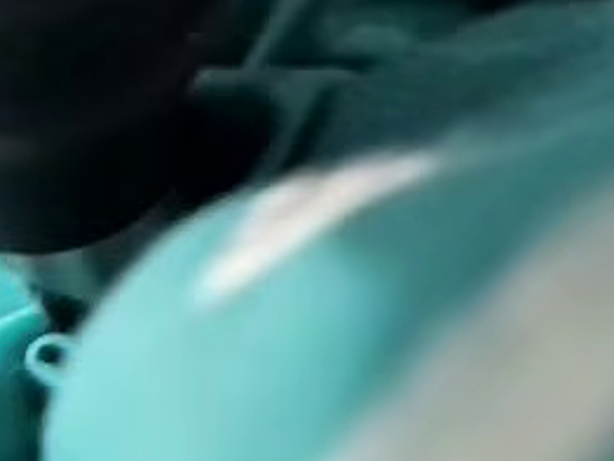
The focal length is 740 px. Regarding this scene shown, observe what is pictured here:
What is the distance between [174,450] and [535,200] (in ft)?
0.280

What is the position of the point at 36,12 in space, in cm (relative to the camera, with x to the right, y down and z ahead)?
(-2.2, -1.8, 6.4)

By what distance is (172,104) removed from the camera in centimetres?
7.7

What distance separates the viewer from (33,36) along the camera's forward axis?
6.6 centimetres

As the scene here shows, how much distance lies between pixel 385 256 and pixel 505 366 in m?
0.012

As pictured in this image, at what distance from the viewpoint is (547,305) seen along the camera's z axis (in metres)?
0.050

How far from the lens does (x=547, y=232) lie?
0.169 feet

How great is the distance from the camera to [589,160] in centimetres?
5.3

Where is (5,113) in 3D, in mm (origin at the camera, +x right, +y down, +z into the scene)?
(-28, -11, 73)

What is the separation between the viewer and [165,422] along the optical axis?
56mm

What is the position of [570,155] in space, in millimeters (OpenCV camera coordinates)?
(20, -6, 54)

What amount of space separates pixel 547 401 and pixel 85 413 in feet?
0.121

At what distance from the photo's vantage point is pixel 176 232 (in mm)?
69

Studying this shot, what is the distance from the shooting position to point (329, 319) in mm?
53

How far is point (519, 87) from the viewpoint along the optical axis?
61mm
